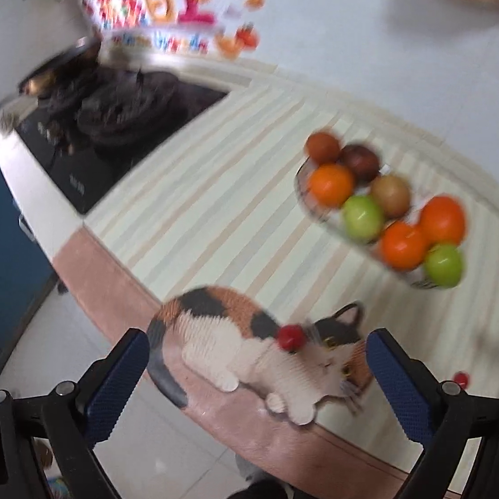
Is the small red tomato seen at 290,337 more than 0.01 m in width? Yep
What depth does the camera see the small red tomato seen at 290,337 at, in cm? 28.8
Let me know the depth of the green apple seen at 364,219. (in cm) 31.6
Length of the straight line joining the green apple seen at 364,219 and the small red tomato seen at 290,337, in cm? 16.7
